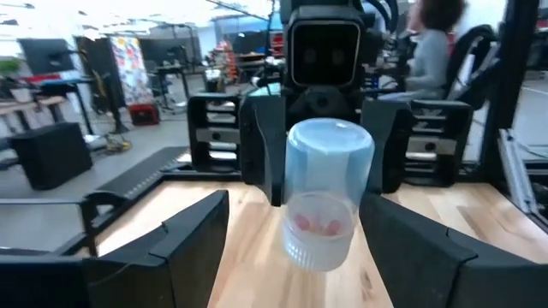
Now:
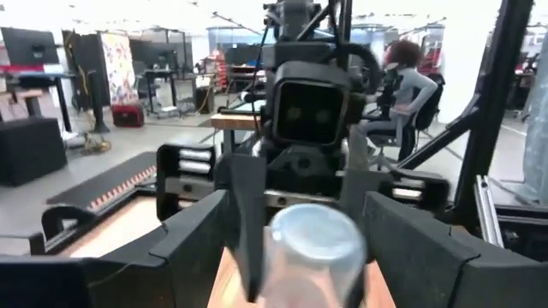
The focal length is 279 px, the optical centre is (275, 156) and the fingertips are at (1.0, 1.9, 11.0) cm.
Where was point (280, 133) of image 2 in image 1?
[297, 76]
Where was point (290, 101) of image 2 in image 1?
[305, 43]
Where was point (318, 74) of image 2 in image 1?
[330, 12]
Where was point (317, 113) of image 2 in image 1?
[332, 52]
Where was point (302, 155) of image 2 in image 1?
[320, 94]
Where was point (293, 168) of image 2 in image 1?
[312, 108]
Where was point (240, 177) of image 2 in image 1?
[261, 115]
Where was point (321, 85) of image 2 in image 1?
[334, 23]
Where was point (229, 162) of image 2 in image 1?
[251, 104]
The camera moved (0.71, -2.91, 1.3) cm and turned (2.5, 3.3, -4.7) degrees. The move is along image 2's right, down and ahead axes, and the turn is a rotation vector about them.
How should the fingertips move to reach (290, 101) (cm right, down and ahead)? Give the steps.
In image 1: (305, 43)
Lens distortion: small
With the camera's turn undone = (305, 43) rotated by (-2.5, -3.3, 4.7) degrees = (297, 60)
Disparity in y = 60 − 101 = -41 px
Pixels from centre = 60 − 156 = -96 px
Depth = (focal length × move down − pixels from centre × move ahead) ÷ disparity = (279 × (-2.91) − (-96) × 1.3) ÷ (-41) = (-811.89 − (-124.8)) ÷ (-41) = -687.09 ÷ (-41) = 16.8 cm
Right of the camera = (x − centre x) × depth ÷ focal length = (290 − 275) × 16.8 ÷ 279 = 0.9 cm
Down from the camera = (y − centre y) × depth ÷ focal length = (101 − 156) × 16.8 ÷ 279 = -3.3 cm
From the fingertips = (right, down, depth) − fingertips = (0.9, -3.3, 16.8) − (1.0, 1.9, 11.0) = (-0.1, -5.2, 5.8) cm
Would closing now pinch that exact spot? no
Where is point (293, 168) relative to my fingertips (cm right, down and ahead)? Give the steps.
In image 1: (312, 108)
Lens distortion: small
With the camera's turn undone = (312, 108) rotated by (-2.5, -3.3, 4.7) degrees = (299, 123)
Disparity in y = 123 − 168 = -45 px
Pixels from centre = 123 − 156 = -33 px
Depth = (focal length × move down − pixels from centre × move ahead) ÷ disparity = (279 × (-2.91) − (-33) × 1.3) ÷ (-45) = (-811.89 − (-42.9)) ÷ (-45) = -768.99 ÷ (-45) = 17.1 cm
Right of the camera = (x − centre x) × depth ÷ focal length = (293 − 275) × 17.1 ÷ 279 = 1.1 cm
Down from the camera = (y − centre y) × depth ÷ focal length = (168 − 156) × 17.1 ÷ 279 = 0.7 cm
From the fingertips = (right, down, depth) − fingertips = (1.1, 0.7, 17.1) − (1.0, 1.9, 11.0) = (0.1, -1.2, 6.1) cm
Would closing now pinch that exact spot? no
